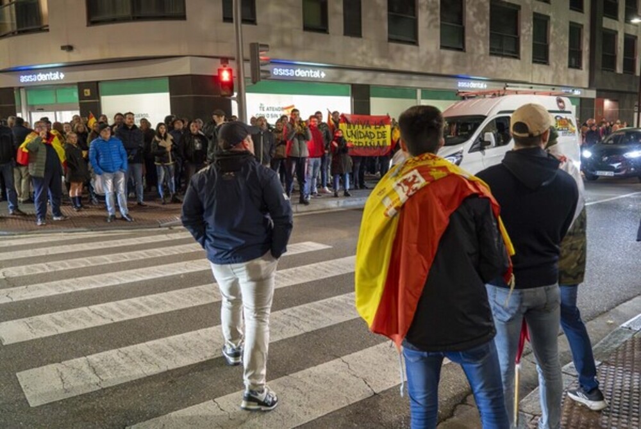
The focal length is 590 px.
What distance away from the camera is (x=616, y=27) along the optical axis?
121 ft

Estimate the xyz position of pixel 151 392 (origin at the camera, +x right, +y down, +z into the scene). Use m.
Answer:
(-1.24, 1.31, 4.36)

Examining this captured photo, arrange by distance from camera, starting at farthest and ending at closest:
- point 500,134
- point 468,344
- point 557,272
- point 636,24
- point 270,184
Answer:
1. point 636,24
2. point 500,134
3. point 270,184
4. point 557,272
5. point 468,344

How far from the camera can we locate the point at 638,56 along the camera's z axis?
3909 centimetres

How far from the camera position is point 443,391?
4.36 m

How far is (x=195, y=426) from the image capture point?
3.83m

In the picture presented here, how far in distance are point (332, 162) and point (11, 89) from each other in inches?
507

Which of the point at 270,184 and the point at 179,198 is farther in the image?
the point at 179,198

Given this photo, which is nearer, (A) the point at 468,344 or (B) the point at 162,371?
(A) the point at 468,344

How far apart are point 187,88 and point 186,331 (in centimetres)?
1431

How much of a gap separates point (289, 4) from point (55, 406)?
18520mm

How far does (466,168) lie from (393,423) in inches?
359

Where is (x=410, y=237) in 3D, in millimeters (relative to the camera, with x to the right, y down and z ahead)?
(383, 97, 2523)

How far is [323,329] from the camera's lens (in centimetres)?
564

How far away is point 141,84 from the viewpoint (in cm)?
1931

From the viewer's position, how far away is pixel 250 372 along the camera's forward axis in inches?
157

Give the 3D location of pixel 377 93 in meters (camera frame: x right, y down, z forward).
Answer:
(2.30, -4.83, 23.75)

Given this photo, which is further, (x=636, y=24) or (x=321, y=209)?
(x=636, y=24)

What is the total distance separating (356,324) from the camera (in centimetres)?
577

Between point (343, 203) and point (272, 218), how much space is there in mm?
10617

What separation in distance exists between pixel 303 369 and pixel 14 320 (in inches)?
127

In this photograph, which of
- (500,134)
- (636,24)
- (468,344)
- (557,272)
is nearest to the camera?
(468,344)

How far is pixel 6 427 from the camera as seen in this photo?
3861 millimetres
